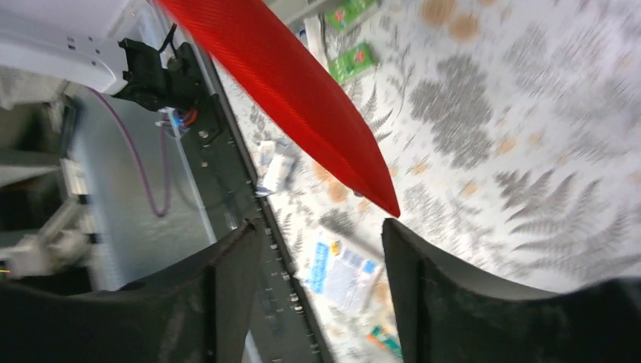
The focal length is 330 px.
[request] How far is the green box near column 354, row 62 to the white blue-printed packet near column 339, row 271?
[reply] The distance is about 10.7 inches.
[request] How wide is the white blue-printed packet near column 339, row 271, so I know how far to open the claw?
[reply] Maybe 4.2 inches.
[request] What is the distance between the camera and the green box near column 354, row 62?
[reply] Around 16.5 inches.
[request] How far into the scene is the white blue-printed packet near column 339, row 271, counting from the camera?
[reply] 17.0 inches.
